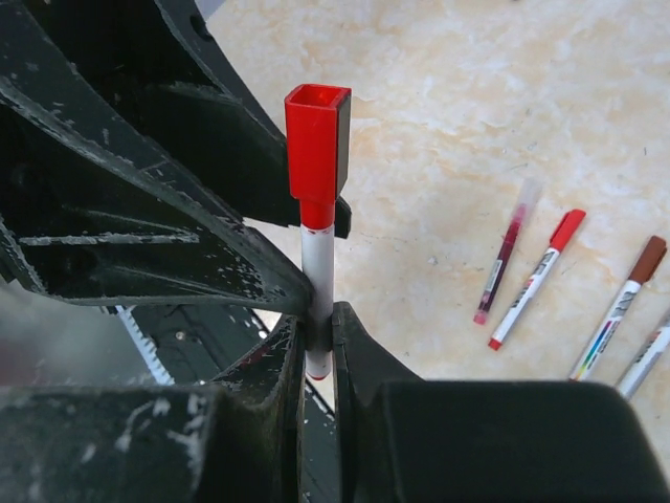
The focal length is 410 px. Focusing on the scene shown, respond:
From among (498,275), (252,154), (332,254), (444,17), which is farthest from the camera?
(444,17)

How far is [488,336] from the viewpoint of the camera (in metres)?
0.352

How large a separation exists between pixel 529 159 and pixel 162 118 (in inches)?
13.75

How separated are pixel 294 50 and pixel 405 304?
1.202ft

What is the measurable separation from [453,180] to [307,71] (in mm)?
244

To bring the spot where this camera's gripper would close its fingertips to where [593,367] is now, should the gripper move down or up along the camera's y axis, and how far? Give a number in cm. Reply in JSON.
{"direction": "down", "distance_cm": 6.7}

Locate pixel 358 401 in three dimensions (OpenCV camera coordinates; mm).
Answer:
(4, 24, 66)

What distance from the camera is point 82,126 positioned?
0.292 ft

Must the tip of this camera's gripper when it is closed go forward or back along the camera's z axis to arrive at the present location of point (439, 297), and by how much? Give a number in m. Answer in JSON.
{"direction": "forward", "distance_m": 0.227}

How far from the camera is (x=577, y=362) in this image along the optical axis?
1.063ft

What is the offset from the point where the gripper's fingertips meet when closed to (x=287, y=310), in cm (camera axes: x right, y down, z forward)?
(-1.0, -0.4, -2.8)

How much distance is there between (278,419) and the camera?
0.207 feet

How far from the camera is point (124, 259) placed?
4.96 inches

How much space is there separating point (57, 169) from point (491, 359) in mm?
334

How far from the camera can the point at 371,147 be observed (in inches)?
17.69

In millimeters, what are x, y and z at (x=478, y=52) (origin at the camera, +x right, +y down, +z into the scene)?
(156, -219, 441)

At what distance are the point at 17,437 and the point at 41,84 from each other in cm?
8.2

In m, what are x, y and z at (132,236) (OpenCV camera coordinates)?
(-0.056, -0.005, 0.112)

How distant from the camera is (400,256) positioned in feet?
1.313

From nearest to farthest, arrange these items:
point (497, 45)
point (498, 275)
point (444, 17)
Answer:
point (498, 275) → point (497, 45) → point (444, 17)

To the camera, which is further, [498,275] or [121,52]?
[498,275]

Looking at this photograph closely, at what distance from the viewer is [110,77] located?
0.423 ft

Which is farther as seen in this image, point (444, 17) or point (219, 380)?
point (444, 17)

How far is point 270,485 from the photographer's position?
60 mm

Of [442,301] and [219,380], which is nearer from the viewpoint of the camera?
[219,380]

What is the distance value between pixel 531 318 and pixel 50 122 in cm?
35.4

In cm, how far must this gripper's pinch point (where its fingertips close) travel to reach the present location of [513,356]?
25.4
